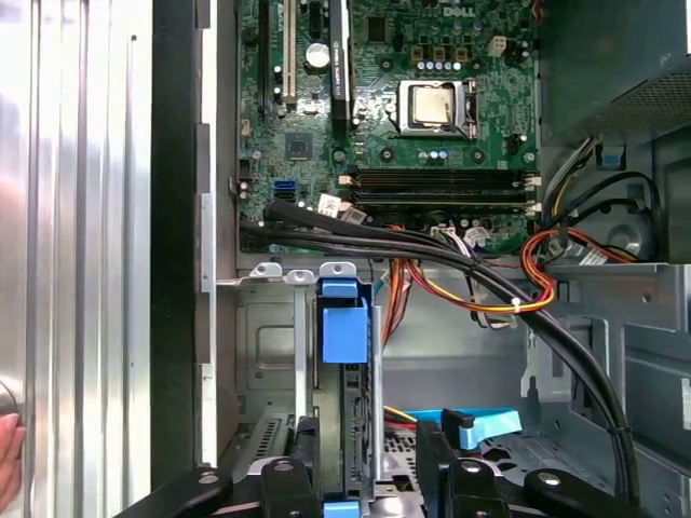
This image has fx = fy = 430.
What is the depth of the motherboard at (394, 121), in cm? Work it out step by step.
Physical size ~ 24.4 cm
Edges: (239, 115), (536, 127)
Size in the image = sqrt((536 - 239)**2 + (127 - 115)**2) = 297 px
Depth = focal length * physical size / size in the image = 430 * 24.4 / 297 = 35.3 cm
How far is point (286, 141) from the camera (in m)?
0.34
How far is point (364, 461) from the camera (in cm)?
20.9
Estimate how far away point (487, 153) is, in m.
0.35
